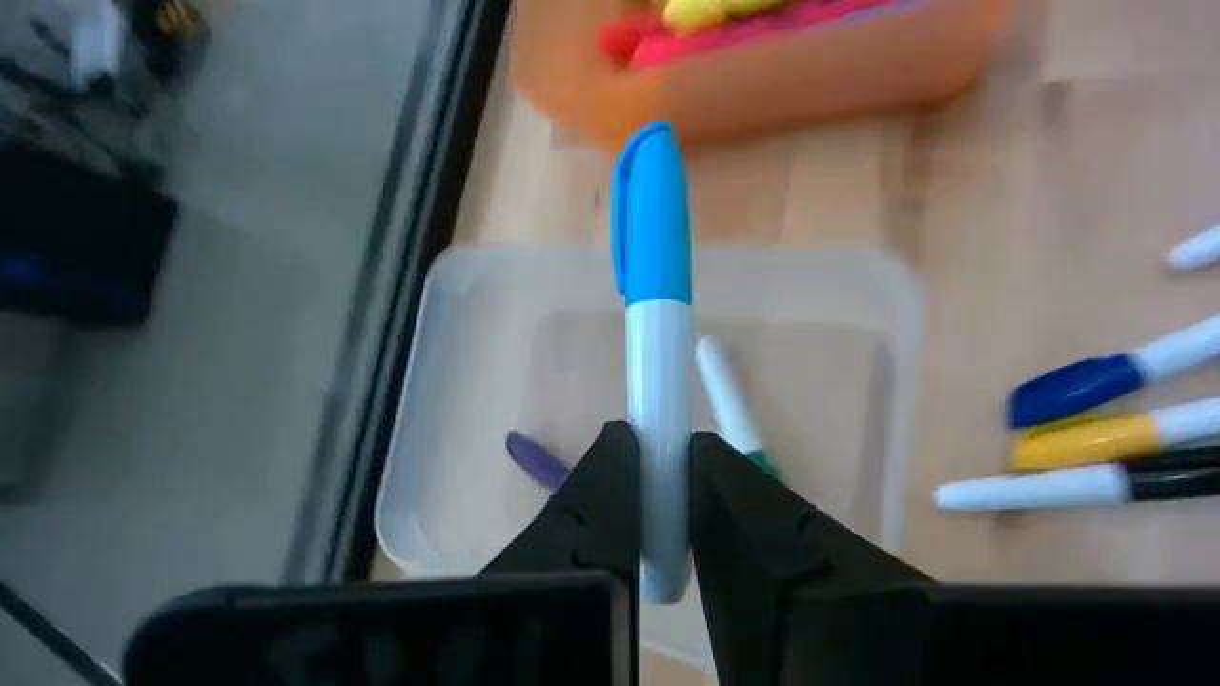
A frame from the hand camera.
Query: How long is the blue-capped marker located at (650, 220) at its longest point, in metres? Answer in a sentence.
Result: The object referred to as the blue-capped marker located at (650, 220) is roughly 0.082 metres long.
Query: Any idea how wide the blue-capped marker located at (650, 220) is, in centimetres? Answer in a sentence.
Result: In reality, the blue-capped marker located at (650, 220) is 1.0 centimetres wide.
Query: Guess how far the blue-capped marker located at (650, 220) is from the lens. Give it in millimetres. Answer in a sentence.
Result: Relative to the camera, the blue-capped marker located at (650, 220) sits at a depth of 109 millimetres.
